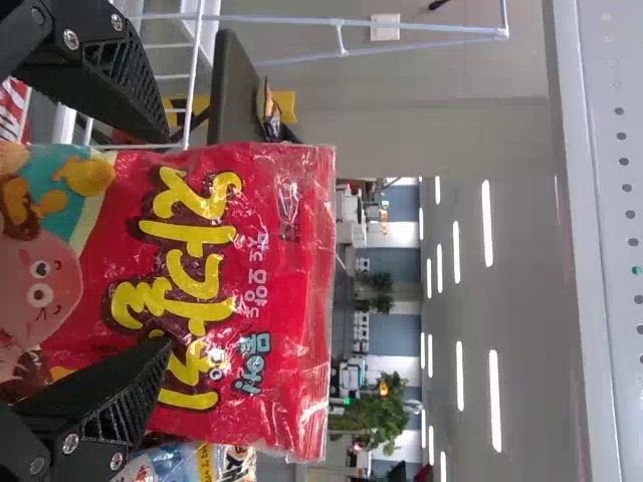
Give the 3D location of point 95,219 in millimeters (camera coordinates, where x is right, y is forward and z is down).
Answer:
(-107, 183, -9)

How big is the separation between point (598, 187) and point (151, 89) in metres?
0.24

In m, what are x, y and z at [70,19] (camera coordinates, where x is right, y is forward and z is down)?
(-0.065, 0.100, -0.056)

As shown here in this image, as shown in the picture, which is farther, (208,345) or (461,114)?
(461,114)

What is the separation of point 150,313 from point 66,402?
0.07 m

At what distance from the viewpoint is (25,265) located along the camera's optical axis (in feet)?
0.58

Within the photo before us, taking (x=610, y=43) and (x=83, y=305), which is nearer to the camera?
(x=83, y=305)

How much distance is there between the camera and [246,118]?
47.05 inches

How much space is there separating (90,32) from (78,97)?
0.02 m

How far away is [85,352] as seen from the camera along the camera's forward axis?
0.18 metres

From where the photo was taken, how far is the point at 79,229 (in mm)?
181

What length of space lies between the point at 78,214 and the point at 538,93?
164.4 cm

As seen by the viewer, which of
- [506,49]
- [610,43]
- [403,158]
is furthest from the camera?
[403,158]

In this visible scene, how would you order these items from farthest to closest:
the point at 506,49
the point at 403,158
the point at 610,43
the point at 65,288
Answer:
the point at 403,158
the point at 506,49
the point at 610,43
the point at 65,288

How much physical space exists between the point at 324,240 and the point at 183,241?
79 mm

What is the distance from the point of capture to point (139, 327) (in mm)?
181

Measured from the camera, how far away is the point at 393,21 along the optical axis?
1.59 m

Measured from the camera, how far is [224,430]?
0.636 feet

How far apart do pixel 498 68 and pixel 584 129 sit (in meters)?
1.45

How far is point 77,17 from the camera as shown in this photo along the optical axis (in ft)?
0.34

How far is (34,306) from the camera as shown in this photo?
0.573 feet

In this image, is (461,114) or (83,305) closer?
(83,305)

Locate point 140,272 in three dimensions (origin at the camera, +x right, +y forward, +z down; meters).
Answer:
(-0.086, 0.184, 0.016)
